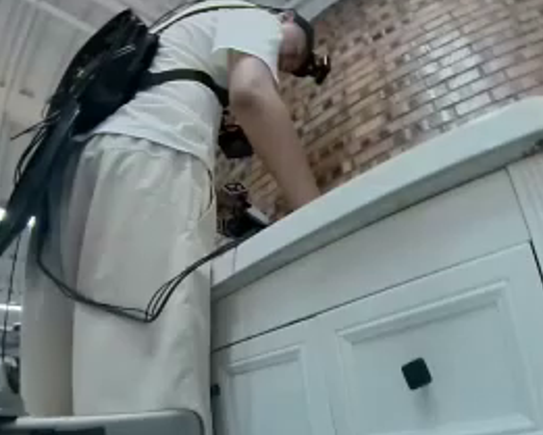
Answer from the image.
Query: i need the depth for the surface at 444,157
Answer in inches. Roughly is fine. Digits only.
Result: 12
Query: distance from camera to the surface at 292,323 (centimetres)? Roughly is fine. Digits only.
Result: 46
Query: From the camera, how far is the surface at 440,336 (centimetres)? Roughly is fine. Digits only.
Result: 28
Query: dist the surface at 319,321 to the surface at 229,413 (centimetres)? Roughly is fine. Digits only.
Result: 28
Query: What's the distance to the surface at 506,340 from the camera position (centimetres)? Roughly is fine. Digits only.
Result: 22
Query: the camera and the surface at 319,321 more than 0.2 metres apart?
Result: Yes.
